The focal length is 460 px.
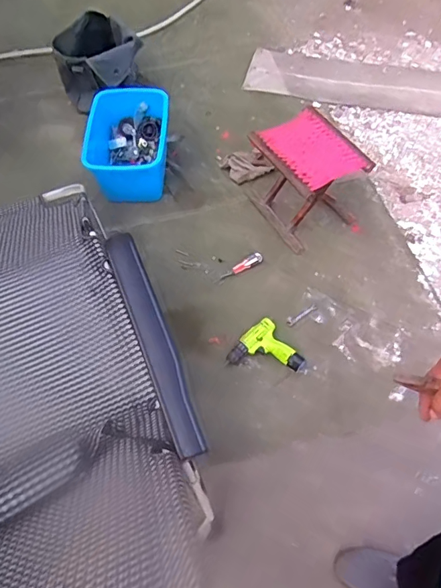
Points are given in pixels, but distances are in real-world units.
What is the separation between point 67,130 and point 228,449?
4.226ft

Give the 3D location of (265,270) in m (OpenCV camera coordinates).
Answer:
(0.146, -0.075, 1.475)

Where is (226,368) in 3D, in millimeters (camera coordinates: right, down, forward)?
(16, 214, 1304)

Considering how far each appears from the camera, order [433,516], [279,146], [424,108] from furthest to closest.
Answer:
[424,108]
[279,146]
[433,516]

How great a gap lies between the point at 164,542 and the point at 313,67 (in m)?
1.941

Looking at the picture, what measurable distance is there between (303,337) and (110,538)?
855 mm

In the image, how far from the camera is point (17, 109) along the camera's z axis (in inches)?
73.32

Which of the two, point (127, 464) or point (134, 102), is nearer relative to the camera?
point (127, 464)

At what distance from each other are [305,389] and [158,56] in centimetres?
153.0

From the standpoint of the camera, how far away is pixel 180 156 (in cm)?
173.1

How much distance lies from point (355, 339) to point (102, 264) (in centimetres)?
74.9

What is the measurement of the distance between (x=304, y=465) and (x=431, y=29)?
1.875m

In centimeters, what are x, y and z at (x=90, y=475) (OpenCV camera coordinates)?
(-22.4, 31.3, 78.4)

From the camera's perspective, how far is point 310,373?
4.264ft

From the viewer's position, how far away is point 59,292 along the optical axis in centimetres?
110.4

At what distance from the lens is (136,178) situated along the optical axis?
1.544 m

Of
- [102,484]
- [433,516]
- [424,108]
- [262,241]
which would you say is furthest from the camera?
[424,108]

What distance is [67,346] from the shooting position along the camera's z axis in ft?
3.431

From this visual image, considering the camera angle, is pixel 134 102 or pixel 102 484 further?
pixel 134 102

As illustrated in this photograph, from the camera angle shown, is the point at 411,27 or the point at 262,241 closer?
the point at 262,241

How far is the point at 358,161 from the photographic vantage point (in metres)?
1.328

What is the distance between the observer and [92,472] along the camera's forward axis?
792 mm

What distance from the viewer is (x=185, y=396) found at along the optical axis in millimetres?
788
